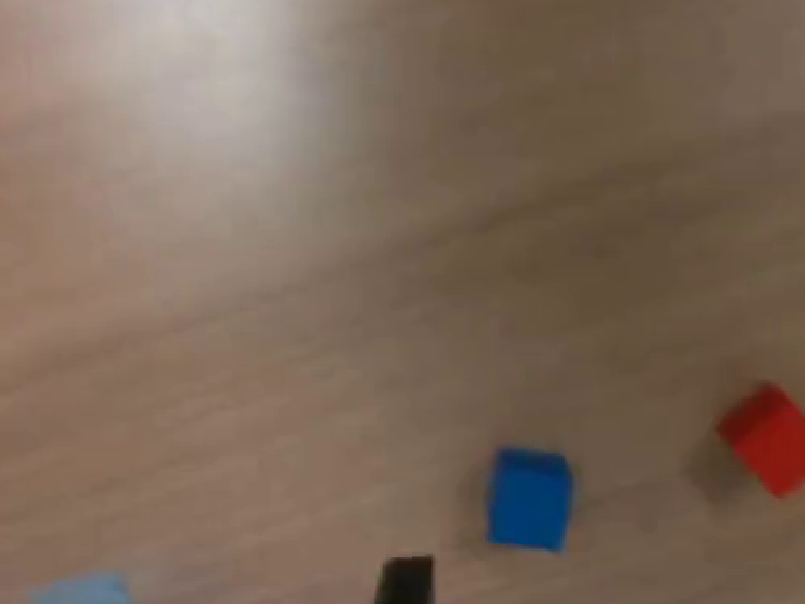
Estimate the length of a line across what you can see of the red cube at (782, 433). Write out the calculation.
Physical size ≈ 2.5 cm
Opposite edges: (748, 464), (803, 415)
Apparent size = sqrt((803 - 748)^2 + (464 - 415)^2) = 74 px
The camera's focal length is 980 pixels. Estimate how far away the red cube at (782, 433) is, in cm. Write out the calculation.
Depth = focal length * physical size / apparent size = 980 * 2.5 / 74 = 33.1 cm
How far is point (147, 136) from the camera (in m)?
0.344
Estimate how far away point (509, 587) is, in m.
0.362
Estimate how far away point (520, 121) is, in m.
0.347
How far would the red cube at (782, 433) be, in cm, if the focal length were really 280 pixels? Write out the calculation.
Depth = focal length * physical size / apparent size = 280 * 2.5 / 74 = 9.5 cm
